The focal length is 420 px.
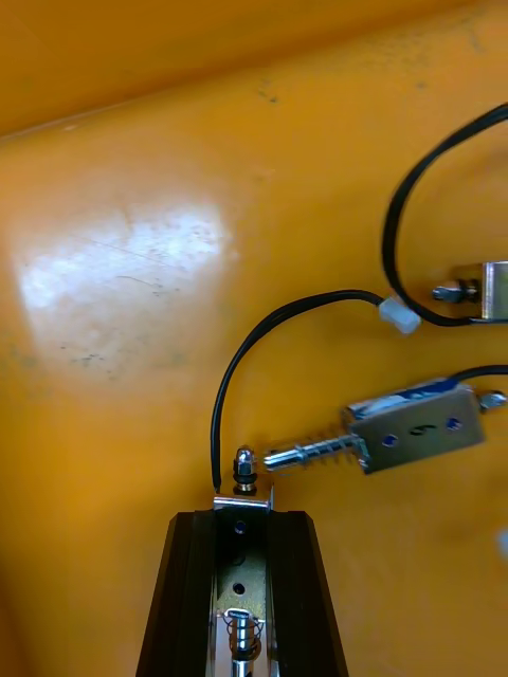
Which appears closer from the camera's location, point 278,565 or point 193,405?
point 278,565

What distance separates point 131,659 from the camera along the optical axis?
0.123 metres

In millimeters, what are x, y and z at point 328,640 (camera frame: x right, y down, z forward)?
(14, 51, 67)

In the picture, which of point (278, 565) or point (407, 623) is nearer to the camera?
point (278, 565)

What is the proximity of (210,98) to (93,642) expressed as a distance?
0.158 meters

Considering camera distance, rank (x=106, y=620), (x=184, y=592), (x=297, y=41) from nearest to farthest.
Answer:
(x=184, y=592)
(x=297, y=41)
(x=106, y=620)

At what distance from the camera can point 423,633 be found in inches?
4.61

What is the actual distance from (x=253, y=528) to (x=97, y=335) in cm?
6.4

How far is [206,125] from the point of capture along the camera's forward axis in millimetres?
108

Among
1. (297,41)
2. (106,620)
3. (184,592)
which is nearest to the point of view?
(184,592)

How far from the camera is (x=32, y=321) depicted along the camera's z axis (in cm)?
11.5

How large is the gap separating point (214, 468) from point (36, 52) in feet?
0.350

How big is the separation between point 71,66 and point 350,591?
0.501 feet

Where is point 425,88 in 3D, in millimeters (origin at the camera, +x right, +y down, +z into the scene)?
(46, -61, 104)

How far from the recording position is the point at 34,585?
0.121 meters

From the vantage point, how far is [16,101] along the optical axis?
0.326 ft

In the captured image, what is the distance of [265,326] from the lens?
0.111 meters

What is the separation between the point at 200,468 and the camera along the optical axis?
116 mm

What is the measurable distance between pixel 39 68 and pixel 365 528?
140 mm

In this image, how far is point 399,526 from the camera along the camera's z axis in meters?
0.114

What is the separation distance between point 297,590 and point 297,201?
0.088 meters

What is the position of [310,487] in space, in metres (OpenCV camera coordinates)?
(0.018, 0.044, 0.115)
